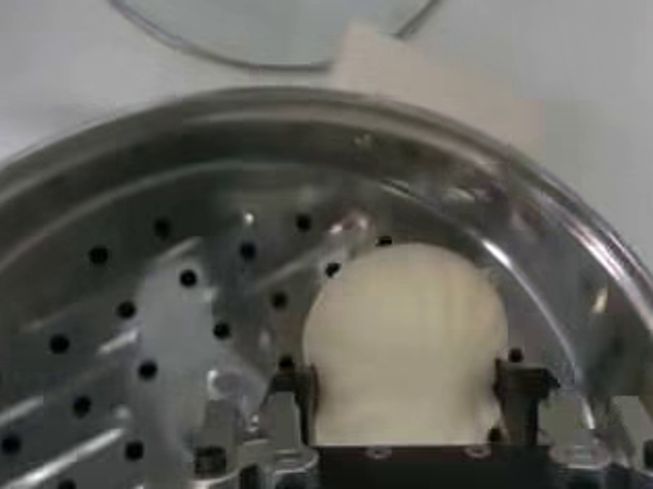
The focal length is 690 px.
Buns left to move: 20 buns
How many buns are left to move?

20 buns

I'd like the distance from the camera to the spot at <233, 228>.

27.0 cm

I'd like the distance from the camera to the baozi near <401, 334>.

23.2 cm

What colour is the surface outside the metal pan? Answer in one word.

White

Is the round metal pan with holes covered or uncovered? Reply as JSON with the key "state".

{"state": "uncovered"}

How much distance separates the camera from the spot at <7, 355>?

24.9 cm

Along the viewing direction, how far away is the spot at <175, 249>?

26.4 cm

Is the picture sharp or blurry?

Somewhat blurry

